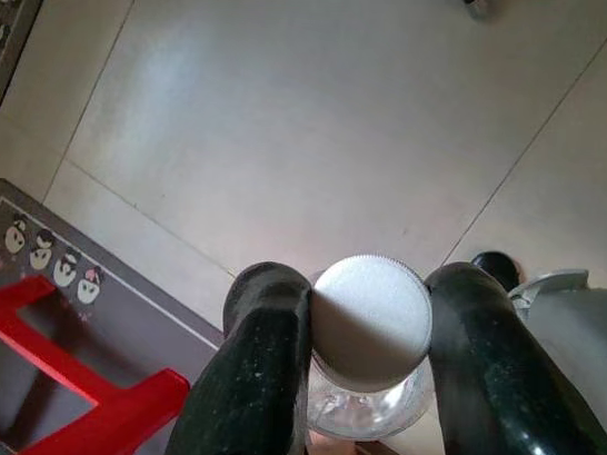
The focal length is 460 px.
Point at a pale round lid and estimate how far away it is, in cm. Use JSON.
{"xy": [370, 306], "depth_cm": 9.1}
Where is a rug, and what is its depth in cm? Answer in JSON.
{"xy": [5, 19], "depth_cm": 72.4}
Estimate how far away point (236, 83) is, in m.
0.656
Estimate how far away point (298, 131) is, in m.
0.646
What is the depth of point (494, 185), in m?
0.604
